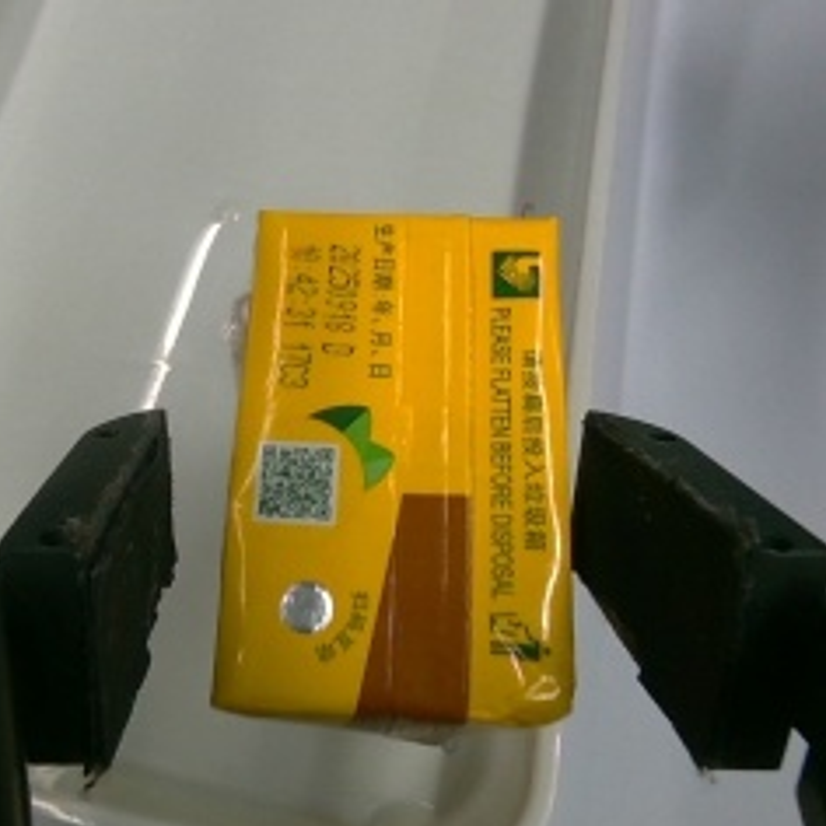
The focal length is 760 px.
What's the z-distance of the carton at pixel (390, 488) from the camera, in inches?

3.6 in

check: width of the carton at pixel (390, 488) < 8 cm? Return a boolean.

true

